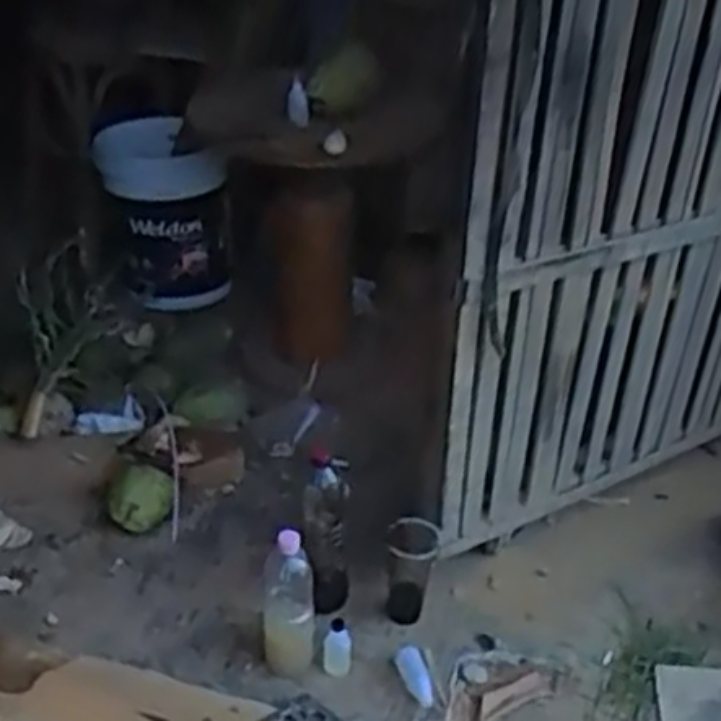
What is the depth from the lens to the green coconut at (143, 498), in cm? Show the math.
Opposite edges: (139, 463), (139, 534)
Real size across the line of sight: about 12.7 cm
Size in pixels = 534 - 463 = 71 px
Focal length: about 1070 px
Depth = focal length * real size / size in pixels = 1070 * 12.7 / 71 = 191.4 cm
